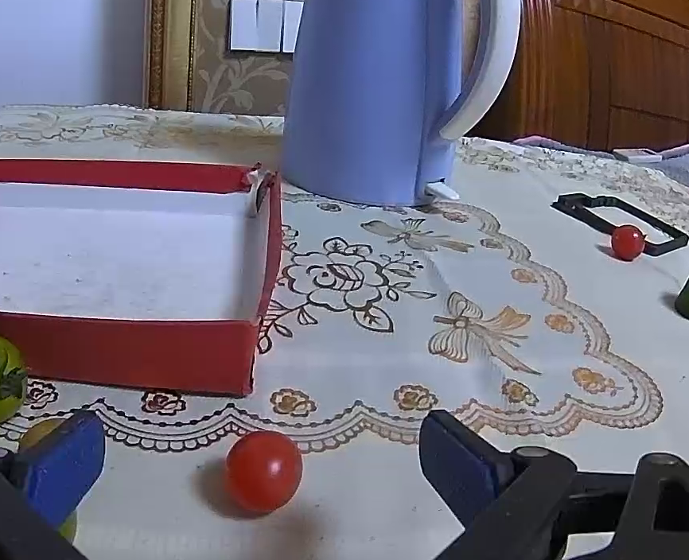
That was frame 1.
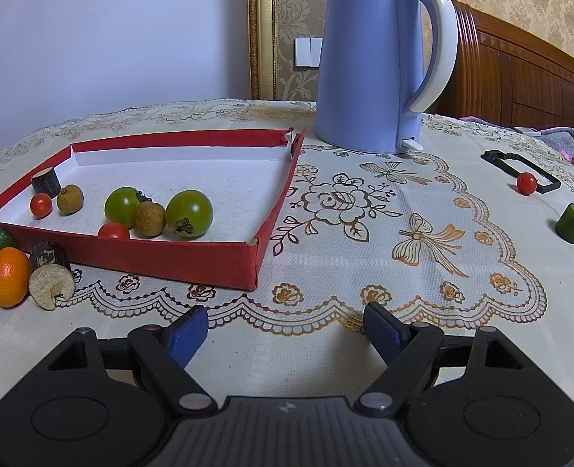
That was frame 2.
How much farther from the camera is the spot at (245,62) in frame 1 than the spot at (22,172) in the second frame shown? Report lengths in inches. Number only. 21.6
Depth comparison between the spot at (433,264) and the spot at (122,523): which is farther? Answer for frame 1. spot at (433,264)
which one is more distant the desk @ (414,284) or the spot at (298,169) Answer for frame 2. spot at (298,169)
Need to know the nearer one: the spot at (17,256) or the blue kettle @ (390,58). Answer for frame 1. spot at (17,256)
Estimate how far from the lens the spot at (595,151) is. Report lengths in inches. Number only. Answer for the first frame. 44.8
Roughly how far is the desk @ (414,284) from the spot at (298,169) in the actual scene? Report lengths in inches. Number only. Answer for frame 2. 7.1
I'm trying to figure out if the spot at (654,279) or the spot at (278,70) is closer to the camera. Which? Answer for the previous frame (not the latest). spot at (654,279)
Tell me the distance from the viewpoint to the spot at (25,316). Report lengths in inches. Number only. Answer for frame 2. 5.9
